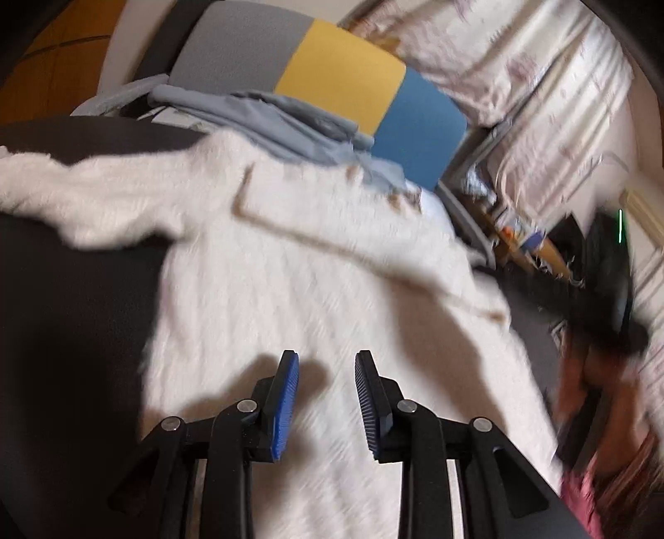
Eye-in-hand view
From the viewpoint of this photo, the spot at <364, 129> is 30.0 in away.
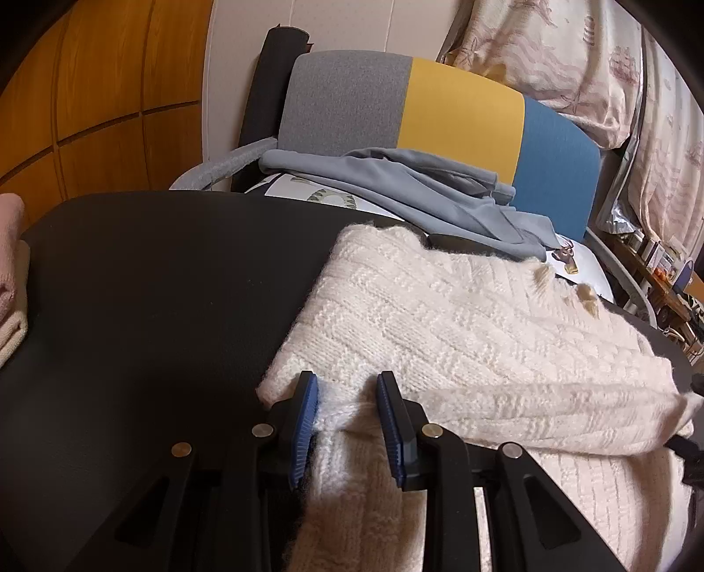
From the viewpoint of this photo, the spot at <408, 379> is 4.9 in away.
